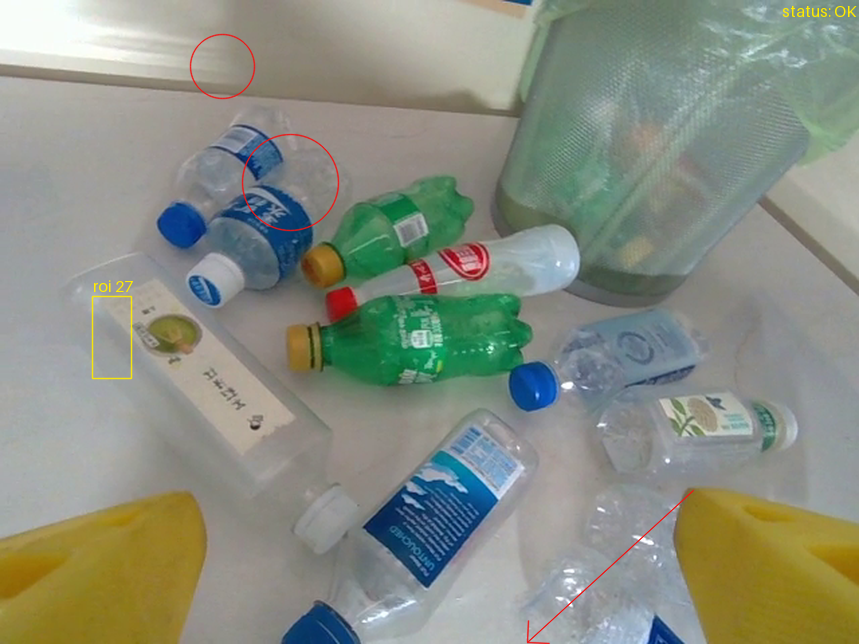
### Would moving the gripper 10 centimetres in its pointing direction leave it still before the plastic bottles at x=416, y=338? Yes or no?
yes

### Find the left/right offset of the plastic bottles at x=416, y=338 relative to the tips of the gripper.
1.2 centimetres left

